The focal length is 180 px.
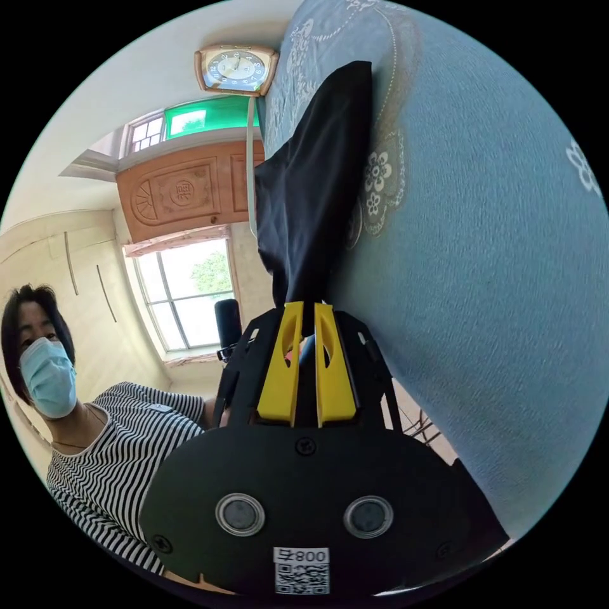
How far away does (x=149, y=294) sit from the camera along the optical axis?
2.332m

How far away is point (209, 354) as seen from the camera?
305.7cm

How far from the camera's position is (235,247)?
2340 mm

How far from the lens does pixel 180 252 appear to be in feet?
7.282

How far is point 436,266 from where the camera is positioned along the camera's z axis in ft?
0.245

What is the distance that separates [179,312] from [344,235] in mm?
3427

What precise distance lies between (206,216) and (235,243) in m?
0.856

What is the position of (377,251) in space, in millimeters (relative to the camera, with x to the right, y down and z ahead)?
(53, -43, 118)

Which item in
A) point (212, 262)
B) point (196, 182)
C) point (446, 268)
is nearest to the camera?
point (446, 268)

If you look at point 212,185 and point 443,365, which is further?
point 212,185

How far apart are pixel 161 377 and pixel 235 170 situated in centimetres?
370.7

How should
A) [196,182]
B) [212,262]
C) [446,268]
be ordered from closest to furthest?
[446,268] < [196,182] < [212,262]

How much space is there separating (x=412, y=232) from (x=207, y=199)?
189.1 cm

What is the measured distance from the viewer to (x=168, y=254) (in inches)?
84.90

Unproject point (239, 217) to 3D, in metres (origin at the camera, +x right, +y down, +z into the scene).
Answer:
(-0.646, -0.941, 1.582)

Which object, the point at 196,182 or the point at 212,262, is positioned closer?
the point at 196,182

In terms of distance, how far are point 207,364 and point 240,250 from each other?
2221 mm

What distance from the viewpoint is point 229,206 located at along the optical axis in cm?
146.9

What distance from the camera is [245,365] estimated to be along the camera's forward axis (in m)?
0.077

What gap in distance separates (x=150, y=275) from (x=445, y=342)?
3.365m

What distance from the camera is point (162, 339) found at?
2767mm

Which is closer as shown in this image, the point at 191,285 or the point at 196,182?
the point at 196,182

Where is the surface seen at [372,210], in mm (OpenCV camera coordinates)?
(52, -77, 118)
